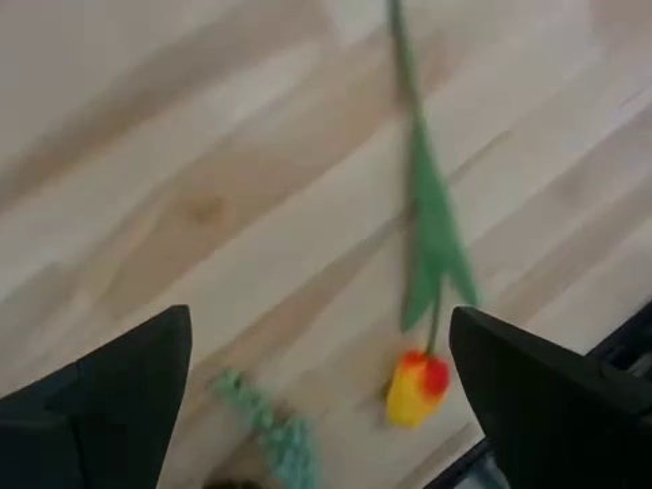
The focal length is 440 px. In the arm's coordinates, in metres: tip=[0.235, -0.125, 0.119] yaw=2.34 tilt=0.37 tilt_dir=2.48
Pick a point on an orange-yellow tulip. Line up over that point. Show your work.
Orange-yellow tulip: at (419, 387)
Spot straight below the gripper: (212, 214)
Error right in the image ≈ 0.133 m
Error up in the image ≈ -0.129 m
Image right, in the arm's axes = (cos(yaw), sin(yaw)) = (cos(2.34), sin(2.34)) = (-0.696, 0.718)
Image up, in the arm's axes = (-sin(yaw), cos(yaw)) = (-0.718, -0.696)
Move = error right × image right + error up × image up = 0.133 × (-0.696, 0.718) + (-0.129) × (-0.718, -0.696) = (0.000, 0.185) m
Target = tip + move = (0.235, -0.125) + (0.000, 0.185) = (0.235, 0.060) m
Length of the move = √(0.000² + 0.185²) = 0.185 m
Lined up before the move (within 0.02 m)? 0.185 ≥ 0.02, so no
